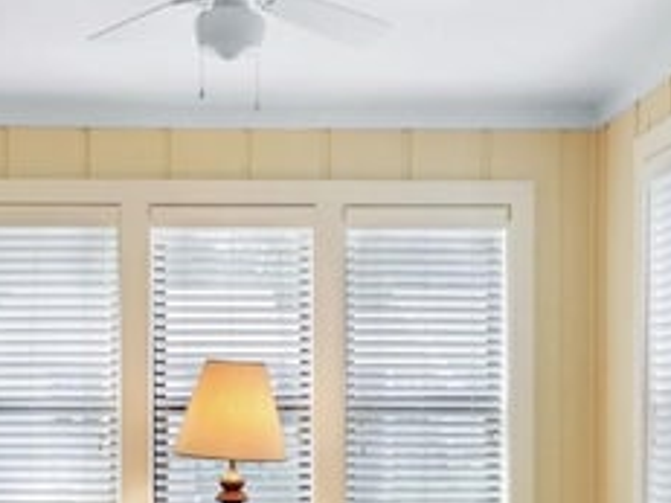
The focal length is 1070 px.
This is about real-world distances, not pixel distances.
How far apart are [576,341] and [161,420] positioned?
1679mm

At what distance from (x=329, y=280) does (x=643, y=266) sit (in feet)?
3.76

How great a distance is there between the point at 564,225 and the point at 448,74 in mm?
876

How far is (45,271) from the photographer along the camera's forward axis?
4.14m

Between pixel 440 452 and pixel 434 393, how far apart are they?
0.76 feet

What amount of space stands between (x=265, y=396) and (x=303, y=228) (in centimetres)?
84

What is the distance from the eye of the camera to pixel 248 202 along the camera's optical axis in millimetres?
4242

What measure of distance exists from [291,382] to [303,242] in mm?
553

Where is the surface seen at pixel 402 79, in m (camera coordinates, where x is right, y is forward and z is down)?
(0.23, 3.99, -0.61)

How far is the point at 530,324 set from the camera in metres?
4.33

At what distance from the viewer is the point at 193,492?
412 centimetres

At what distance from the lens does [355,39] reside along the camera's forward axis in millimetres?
2882

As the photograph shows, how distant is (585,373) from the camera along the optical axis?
438cm

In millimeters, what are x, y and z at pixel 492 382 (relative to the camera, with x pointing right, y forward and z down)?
(614, 4335, 526)

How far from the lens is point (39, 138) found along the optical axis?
4.19 meters

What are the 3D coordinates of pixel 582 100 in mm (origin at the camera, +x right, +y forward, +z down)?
(945, 4373, -577)

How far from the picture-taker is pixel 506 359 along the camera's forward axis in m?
4.33

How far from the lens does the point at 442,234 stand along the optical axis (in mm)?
4355
